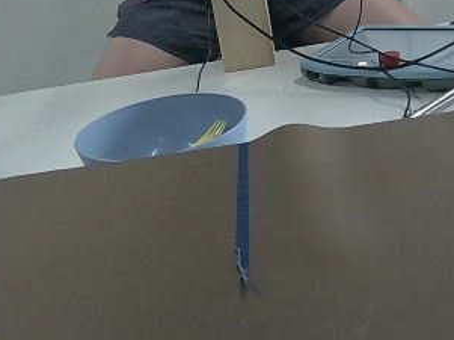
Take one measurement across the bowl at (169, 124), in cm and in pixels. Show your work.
Physical size ~ 19.6 cm
Edges: (75, 140), (246, 112)
Size in the image = sqrt((246 - 75)**2 + (140 - 112)**2) = 173 px
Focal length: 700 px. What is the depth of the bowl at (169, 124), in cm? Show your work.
Distance = focal length * physical size / size in the image = 700 * 19.6 / 173 = 79.3 cm
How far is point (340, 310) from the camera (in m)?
0.420
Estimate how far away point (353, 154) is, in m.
0.612
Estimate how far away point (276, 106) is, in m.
1.045
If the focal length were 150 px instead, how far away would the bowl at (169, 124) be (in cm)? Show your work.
Distance = focal length * physical size / size in the image = 150 * 19.6 / 173 = 17.0 cm
